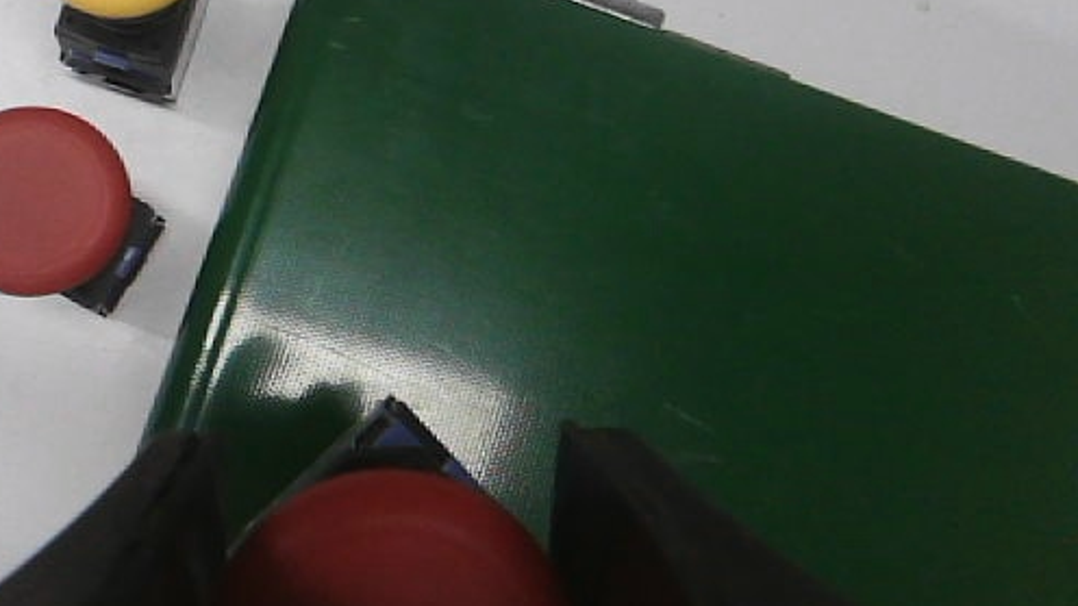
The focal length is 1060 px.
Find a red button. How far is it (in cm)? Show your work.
Location: (29, 192)
Endpoints: (31, 107), (31, 294)
Size in pixels = 294 - 107 = 187 px
Actual size: about 3.7 cm
Depth = focal length * actual size / size in pixels = 1060 * 3.7 / 187 = 21.0 cm
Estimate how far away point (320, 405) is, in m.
0.22
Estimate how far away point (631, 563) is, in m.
0.10
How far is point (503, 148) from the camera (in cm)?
23.2
